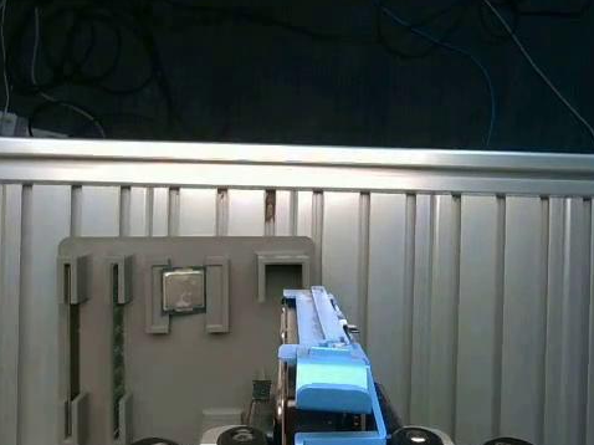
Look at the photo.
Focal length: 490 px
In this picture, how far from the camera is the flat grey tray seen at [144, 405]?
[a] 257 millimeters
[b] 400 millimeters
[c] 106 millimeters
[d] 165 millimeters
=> [b]
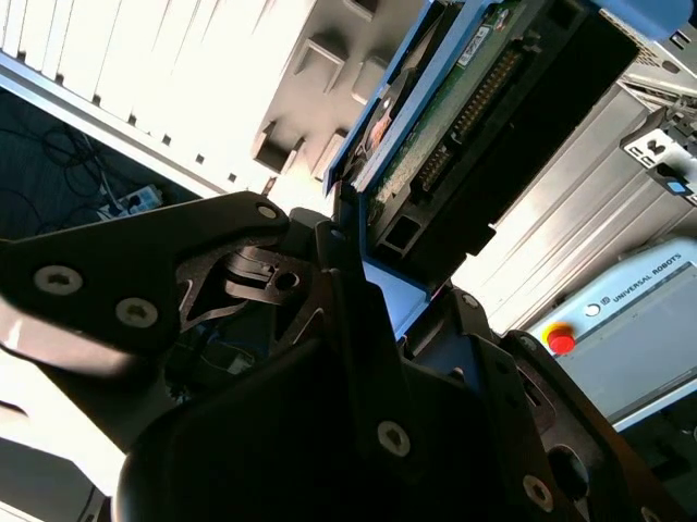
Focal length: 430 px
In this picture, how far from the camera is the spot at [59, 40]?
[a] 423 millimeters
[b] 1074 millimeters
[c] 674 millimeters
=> [a]
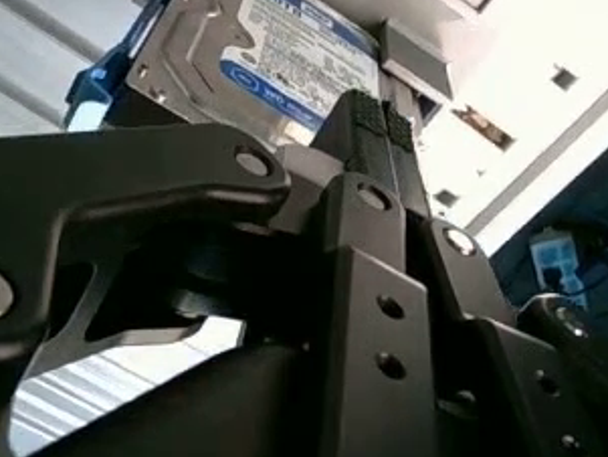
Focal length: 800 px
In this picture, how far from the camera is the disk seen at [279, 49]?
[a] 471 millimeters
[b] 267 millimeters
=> [b]
